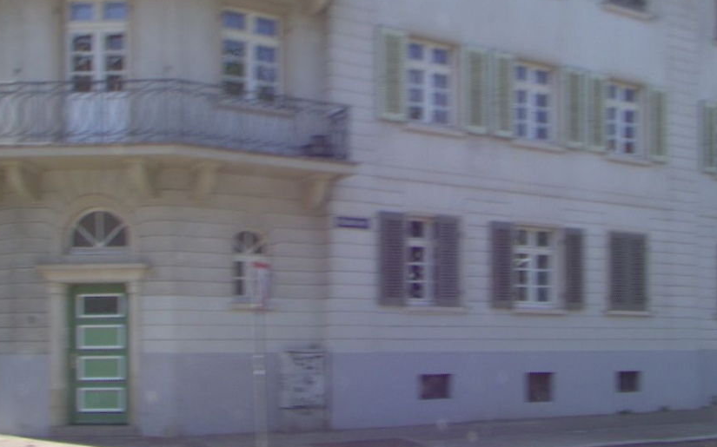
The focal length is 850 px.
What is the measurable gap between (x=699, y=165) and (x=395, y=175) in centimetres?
866

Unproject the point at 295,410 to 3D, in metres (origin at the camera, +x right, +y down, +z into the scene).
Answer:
(-1.09, 3.11, 14.57)

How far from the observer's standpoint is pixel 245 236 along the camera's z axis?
1598 cm

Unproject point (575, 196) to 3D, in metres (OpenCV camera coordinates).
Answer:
(4.65, -0.54, 18.21)

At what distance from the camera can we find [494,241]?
17.1m

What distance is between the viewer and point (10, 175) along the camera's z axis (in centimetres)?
1439

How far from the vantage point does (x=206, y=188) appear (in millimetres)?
14139

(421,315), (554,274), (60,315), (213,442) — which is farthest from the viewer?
(554,274)

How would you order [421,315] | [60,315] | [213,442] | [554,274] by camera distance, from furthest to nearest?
[554,274] > [421,315] > [60,315] > [213,442]

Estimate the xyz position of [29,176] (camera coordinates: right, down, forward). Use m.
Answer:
(-5.25, -0.68, 14.30)

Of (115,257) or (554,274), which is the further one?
(554,274)

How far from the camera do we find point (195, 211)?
14.6 meters

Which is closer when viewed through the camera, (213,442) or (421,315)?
(213,442)

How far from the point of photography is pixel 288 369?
14.7 metres

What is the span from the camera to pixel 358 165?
15192 millimetres

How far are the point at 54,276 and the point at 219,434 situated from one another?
12.1ft

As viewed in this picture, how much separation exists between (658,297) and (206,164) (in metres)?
10.9

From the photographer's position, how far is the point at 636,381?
18675 millimetres

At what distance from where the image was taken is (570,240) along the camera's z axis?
17985 mm

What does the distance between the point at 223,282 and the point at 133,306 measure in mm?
1530

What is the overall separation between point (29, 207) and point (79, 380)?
114 inches

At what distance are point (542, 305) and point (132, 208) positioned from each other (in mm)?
8453
